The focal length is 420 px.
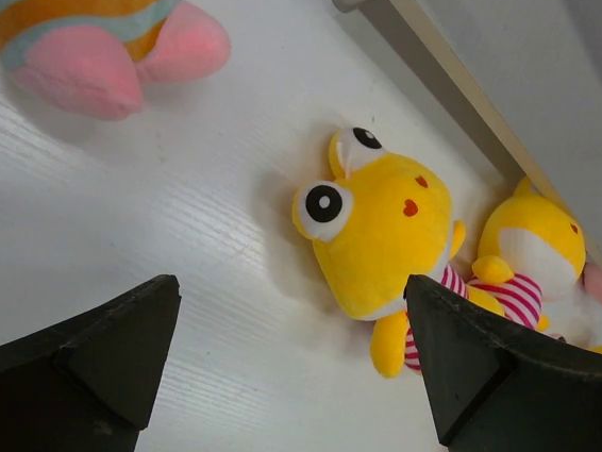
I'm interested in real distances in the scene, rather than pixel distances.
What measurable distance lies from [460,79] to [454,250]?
12.9 centimetres

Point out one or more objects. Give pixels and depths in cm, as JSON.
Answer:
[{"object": "orange-and-teal striped pink toy", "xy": [94, 30], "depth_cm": 15.4}]

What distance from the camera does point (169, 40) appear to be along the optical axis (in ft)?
0.607

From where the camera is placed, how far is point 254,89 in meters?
0.272

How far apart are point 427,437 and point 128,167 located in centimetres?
38.4

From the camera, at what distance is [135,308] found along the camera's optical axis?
11.3cm

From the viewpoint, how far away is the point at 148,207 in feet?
0.790

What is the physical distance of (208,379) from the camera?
27.2 cm

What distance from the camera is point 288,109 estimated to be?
11.34 inches

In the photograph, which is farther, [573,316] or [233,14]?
[573,316]

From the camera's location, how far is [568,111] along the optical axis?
0.386 metres

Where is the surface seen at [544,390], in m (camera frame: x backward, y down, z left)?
(-0.063, 0.026, -0.038)

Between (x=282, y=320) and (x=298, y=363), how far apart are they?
3.9 cm

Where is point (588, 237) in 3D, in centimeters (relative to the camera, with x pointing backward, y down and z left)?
(-44.3, 1.3, -31.4)

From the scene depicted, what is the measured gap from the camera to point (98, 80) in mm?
149

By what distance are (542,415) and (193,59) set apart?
18.8cm

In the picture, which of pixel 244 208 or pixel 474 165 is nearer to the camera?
pixel 244 208

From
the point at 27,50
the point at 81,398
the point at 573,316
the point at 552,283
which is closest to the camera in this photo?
the point at 81,398
